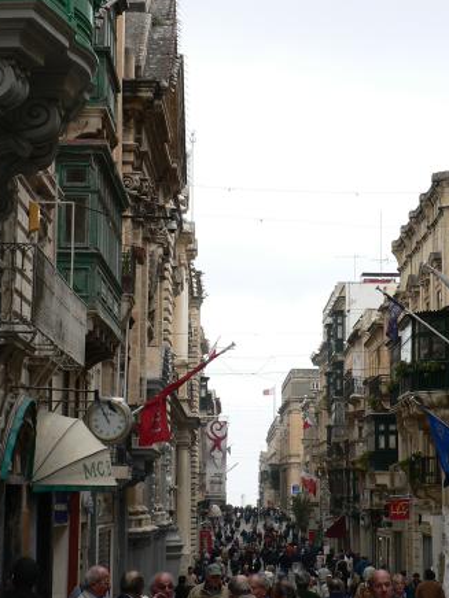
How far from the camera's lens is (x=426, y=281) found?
6239cm

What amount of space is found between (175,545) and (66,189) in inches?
1138

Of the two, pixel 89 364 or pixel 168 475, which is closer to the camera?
pixel 89 364

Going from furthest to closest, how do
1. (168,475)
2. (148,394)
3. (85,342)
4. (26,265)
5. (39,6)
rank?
(168,475) > (148,394) > (85,342) > (26,265) > (39,6)

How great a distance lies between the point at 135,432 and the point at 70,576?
31.7 ft

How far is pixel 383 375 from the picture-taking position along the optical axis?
244 feet

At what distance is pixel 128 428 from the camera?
85.9ft

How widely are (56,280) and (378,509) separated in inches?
2284

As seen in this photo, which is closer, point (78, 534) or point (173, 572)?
point (78, 534)

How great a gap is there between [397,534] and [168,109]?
1142 inches

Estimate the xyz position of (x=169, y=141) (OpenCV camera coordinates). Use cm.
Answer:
(-160, -458, 4865)

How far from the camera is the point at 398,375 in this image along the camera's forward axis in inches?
2246

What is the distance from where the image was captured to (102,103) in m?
29.0

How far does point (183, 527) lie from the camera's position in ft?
224

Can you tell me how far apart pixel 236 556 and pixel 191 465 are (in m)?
4.76

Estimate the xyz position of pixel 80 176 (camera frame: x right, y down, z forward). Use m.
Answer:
(-2.42, -2.06, 28.02)

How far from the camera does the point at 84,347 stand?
26686mm

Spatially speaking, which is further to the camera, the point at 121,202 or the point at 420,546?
the point at 420,546

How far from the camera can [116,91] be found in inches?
1319

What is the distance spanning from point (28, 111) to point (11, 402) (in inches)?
316

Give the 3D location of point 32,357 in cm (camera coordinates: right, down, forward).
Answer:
(-262, 79, 2285)

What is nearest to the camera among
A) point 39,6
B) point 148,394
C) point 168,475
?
point 39,6

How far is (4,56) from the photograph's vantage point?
1317 cm
